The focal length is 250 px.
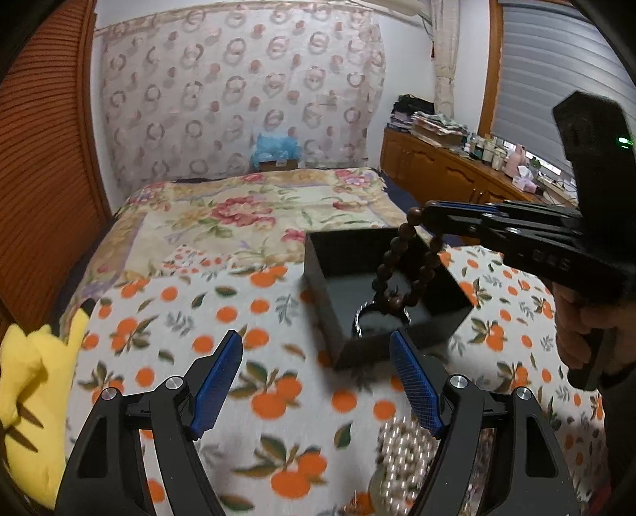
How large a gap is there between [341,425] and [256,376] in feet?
0.262

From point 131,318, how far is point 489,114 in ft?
7.352

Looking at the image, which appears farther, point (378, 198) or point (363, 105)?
point (363, 105)

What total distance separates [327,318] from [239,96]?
192.8 centimetres

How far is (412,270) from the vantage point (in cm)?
27.6

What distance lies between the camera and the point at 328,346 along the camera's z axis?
0.678 feet

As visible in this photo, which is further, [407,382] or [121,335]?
[121,335]

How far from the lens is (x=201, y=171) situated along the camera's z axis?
69.00 inches

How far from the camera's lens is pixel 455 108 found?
1.578m

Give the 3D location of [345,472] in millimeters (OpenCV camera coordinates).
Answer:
(20, 153, 126)

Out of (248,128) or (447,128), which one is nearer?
(447,128)

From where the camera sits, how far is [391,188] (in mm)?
1300

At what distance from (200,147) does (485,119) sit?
2.243 meters

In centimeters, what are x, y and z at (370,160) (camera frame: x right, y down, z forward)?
(49.1, -92.7, 216.4)

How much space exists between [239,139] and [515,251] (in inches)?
79.25

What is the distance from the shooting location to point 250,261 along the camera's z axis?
702mm

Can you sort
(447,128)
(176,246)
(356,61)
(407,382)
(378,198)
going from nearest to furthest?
(407,382) → (176,246) → (378,198) → (447,128) → (356,61)

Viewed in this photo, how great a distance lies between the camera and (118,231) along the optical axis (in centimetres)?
73.6

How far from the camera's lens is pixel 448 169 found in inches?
55.85

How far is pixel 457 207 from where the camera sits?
0.479ft

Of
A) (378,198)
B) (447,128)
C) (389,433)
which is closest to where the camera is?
(389,433)

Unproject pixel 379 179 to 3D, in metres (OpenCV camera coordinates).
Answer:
(0.356, -0.462, 1.353)

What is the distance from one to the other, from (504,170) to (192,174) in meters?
2.325
